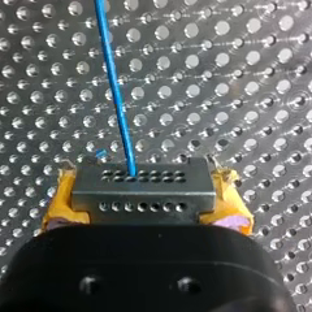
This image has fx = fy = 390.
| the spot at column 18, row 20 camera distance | 28.8 cm. |
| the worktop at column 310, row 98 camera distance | 26.9 cm. |
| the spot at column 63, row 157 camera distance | 31.7 cm. |
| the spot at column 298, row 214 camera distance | 29.5 cm. |
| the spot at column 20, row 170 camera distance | 32.9 cm. |
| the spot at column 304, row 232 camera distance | 29.9 cm. |
